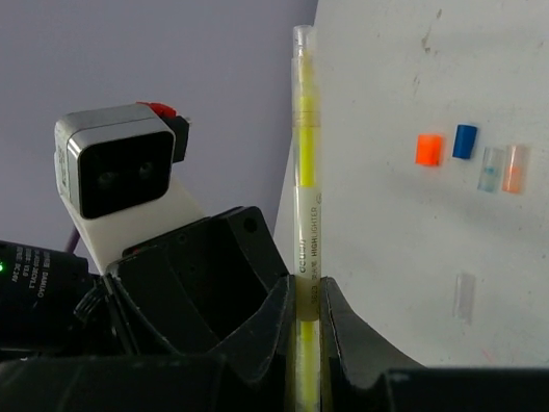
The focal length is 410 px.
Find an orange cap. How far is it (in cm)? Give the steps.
Position in the image: (429, 143)
Edge pixels: (427, 164), (430, 134)
Apparent size = √((430 - 427)² + (164 - 134)²) = 30 px
True size ≈ 3.2 cm
Distance from the camera = focal length × true size / apparent size = 410 × 3.2 / 30 = 43.7 cm
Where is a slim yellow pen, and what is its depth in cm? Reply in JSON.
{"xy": [305, 254], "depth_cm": 14.4}
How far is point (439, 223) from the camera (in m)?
0.411
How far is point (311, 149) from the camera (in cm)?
13.9
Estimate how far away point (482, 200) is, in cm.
36.6
